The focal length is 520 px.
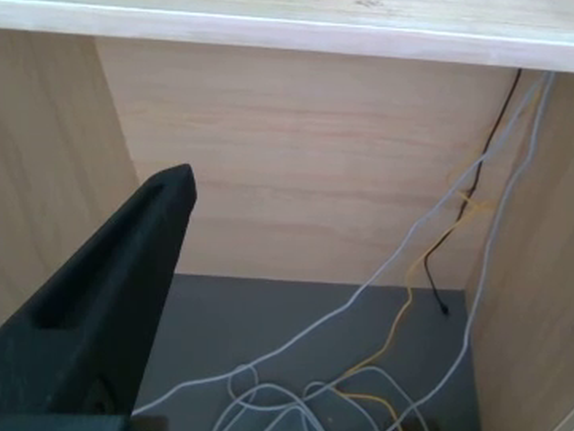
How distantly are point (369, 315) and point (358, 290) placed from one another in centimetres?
7.0

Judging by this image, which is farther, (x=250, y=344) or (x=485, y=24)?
(x=250, y=344)

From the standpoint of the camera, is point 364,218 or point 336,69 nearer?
point 336,69

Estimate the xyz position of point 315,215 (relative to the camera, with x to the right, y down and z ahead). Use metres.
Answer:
(0.065, 0.000, 1.142)

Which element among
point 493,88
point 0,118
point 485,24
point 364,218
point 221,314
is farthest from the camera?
point 221,314

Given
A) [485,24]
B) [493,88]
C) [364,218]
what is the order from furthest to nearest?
1. [364,218]
2. [493,88]
3. [485,24]

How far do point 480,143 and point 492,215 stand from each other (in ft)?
0.627

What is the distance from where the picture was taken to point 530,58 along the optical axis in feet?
0.881

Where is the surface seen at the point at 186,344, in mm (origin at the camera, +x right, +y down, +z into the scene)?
(-217, 287, 1241)

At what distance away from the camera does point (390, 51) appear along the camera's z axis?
27.6cm

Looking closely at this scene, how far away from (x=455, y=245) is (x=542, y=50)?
3.039ft

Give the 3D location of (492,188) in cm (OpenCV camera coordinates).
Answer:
(40.4, -5.3, 100.4)

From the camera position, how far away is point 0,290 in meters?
0.701

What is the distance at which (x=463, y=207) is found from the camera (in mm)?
1062

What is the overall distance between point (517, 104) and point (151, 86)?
0.627 m

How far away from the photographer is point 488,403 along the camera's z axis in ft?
3.434

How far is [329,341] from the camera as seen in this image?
3.992 feet

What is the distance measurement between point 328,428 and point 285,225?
0.432 m

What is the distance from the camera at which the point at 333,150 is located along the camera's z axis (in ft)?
3.279

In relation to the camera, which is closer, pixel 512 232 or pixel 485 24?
pixel 485 24

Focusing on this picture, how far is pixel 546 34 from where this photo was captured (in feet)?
0.891

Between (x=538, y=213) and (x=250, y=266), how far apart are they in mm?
695

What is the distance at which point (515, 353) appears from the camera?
90.7 cm
